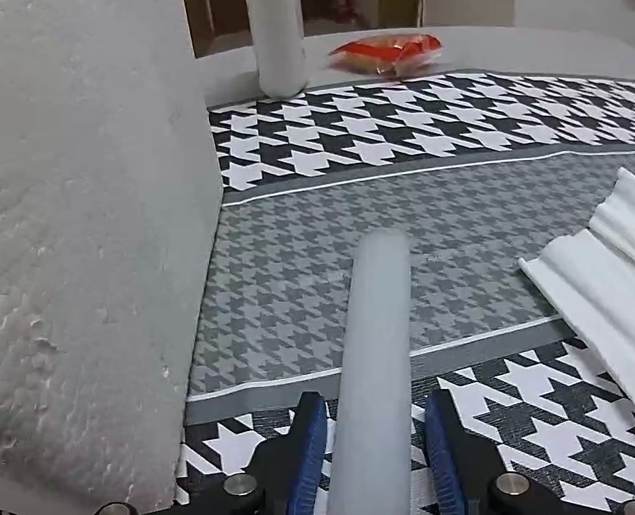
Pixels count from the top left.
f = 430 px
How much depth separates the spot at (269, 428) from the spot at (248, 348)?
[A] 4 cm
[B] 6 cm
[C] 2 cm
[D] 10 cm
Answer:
C
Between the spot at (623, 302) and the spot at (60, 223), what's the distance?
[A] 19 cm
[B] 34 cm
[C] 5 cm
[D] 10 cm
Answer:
A
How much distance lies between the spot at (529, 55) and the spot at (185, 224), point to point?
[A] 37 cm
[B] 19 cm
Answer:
A
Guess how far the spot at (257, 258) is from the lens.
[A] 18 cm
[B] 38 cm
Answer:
A
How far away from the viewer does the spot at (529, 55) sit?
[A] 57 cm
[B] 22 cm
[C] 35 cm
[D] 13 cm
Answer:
C
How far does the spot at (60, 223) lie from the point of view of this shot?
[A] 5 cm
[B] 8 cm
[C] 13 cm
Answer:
B
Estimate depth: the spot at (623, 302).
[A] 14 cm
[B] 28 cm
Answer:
A
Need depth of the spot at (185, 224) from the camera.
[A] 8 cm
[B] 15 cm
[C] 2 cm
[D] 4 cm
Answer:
B
